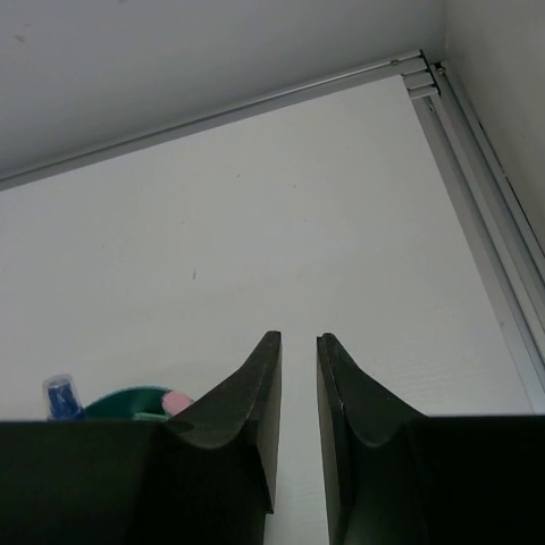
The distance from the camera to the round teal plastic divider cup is 13.0 in.
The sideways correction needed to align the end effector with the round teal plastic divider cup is 5.2 in to the left.
